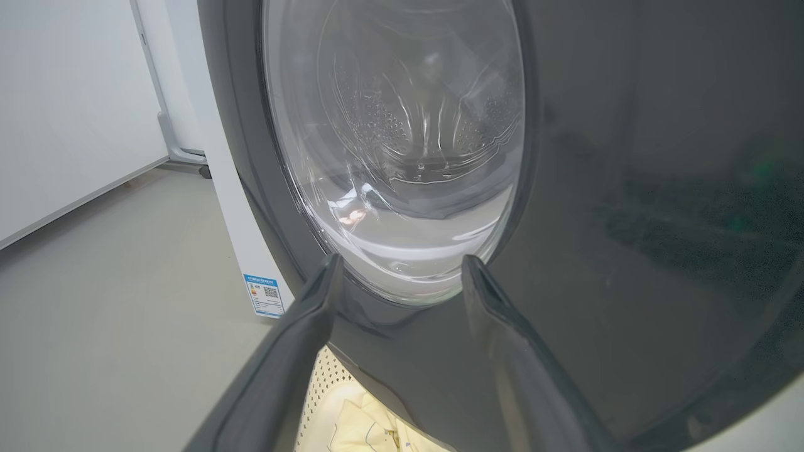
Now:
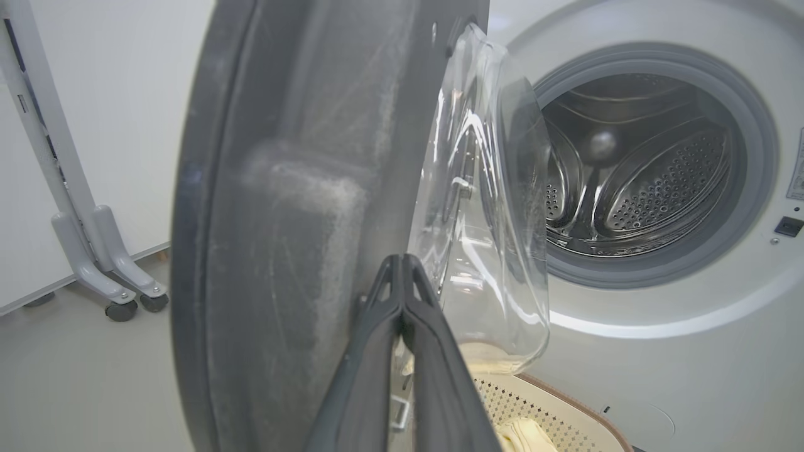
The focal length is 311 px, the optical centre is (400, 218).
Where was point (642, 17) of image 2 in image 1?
out of view
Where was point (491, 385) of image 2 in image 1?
hidden
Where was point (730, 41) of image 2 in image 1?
out of view
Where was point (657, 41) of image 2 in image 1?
out of view
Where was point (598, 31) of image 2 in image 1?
out of view
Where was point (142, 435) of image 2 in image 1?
out of view
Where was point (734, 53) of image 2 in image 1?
out of view
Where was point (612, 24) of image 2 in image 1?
out of view
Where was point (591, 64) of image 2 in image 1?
out of view
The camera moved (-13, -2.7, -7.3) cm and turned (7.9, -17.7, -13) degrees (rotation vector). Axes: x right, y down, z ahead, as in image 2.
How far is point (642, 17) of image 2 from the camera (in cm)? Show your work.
Match in image 1: out of view, so can't triangulate
Estimated depth ≈ 32.7 cm
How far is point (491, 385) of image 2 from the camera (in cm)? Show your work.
Match in image 1: hidden, so can't triangulate
Estimated depth ≈ 53.7 cm
